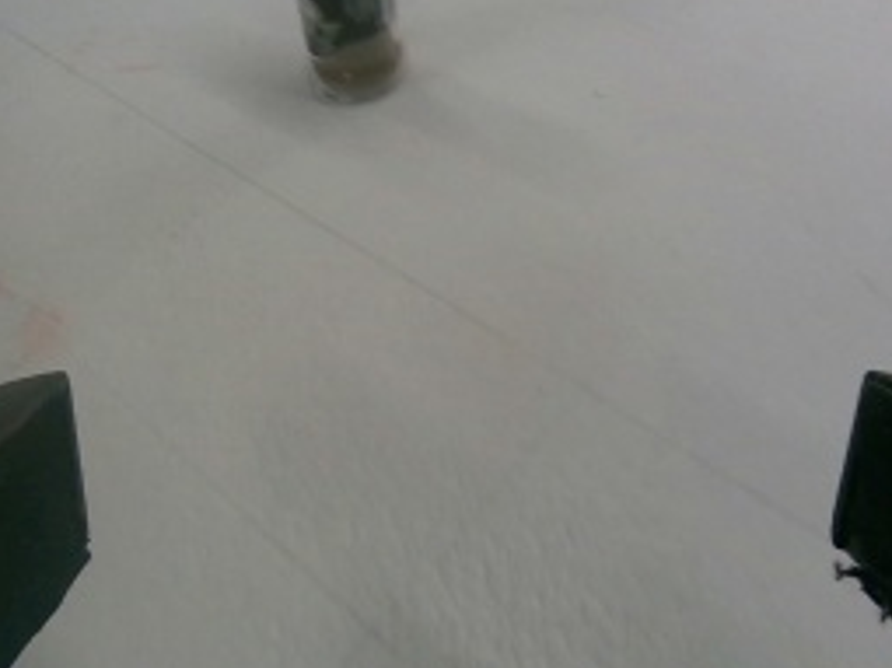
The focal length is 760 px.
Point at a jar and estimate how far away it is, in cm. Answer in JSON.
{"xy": [344, 15], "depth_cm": 29.5}
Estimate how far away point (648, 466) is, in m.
0.210
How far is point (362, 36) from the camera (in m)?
0.301
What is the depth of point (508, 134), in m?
0.293
